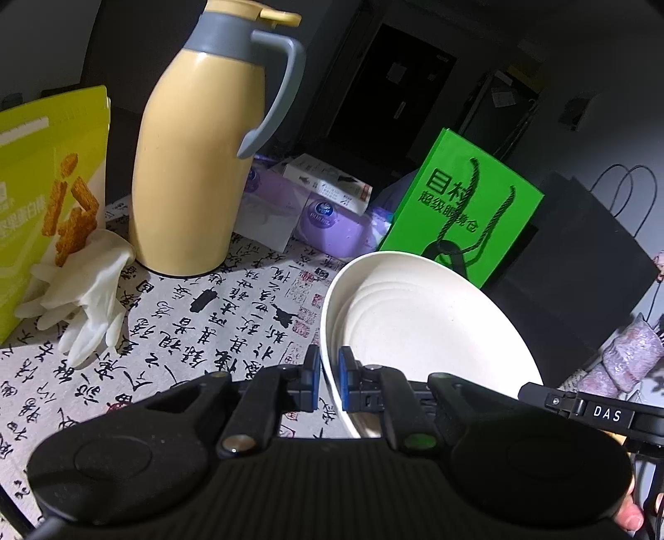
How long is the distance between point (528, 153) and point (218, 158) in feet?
9.167

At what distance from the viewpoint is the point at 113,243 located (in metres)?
0.295

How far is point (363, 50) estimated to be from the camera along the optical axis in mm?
3453

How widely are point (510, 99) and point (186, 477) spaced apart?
3.268m

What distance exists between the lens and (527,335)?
1.495 feet

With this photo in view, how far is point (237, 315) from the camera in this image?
13.59 inches

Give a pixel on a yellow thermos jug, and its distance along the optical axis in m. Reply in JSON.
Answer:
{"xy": [195, 162], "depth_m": 0.268}

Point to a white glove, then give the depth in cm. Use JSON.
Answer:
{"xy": [91, 295], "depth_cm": 22.8}

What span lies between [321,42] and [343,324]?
2.924 m

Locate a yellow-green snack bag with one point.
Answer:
(46,187)

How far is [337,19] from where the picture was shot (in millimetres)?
2168

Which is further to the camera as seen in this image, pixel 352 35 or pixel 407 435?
pixel 352 35

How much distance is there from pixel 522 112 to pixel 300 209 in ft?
9.717

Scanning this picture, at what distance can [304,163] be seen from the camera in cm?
46.9

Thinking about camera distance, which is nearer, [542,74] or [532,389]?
[532,389]

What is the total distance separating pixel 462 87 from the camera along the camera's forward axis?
11.469 ft

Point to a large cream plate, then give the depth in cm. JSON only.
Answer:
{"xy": [423, 320], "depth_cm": 22.4}

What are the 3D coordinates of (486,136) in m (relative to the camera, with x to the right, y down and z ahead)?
(1.509, -1.354, 2.519)

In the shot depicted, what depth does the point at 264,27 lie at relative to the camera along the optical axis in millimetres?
219

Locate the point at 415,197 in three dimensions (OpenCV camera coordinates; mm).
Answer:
(120, -112, 419)

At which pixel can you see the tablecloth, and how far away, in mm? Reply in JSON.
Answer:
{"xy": [233, 316], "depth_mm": 342}

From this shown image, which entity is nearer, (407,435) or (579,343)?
(407,435)
